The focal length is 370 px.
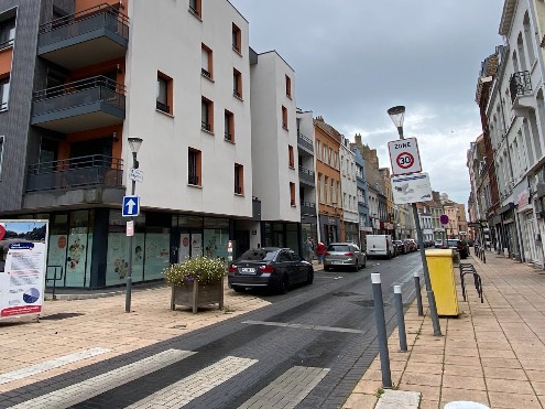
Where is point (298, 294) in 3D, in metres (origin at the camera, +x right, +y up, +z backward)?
(0.91, -3.09, -12.80)

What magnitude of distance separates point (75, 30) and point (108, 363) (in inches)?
586

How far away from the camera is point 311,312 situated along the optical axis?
9529mm

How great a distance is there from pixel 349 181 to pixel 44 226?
38.8 metres

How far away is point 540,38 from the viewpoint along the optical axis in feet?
44.5

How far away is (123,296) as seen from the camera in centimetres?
1364

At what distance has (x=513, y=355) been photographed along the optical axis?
200 inches

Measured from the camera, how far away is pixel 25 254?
883 centimetres

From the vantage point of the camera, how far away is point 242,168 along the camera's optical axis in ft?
73.6

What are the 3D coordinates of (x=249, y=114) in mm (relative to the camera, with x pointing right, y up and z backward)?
(-1463, 5757, -23908)

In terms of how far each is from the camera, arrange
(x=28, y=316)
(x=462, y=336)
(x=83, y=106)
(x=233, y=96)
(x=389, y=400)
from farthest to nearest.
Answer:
(x=233, y=96)
(x=83, y=106)
(x=28, y=316)
(x=462, y=336)
(x=389, y=400)

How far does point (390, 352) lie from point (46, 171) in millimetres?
16361

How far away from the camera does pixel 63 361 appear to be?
578 cm

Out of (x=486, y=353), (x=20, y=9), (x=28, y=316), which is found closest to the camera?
(x=486, y=353)

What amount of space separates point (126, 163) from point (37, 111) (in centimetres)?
467

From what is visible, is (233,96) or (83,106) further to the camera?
(233,96)

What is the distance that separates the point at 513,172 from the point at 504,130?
294cm

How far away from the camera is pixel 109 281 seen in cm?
1501

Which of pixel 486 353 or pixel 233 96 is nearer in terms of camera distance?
pixel 486 353

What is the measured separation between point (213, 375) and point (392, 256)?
110 ft

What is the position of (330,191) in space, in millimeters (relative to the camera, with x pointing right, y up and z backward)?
(5964, 1347, -38126)

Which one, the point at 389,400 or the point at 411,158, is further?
the point at 411,158

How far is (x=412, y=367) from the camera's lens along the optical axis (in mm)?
4817
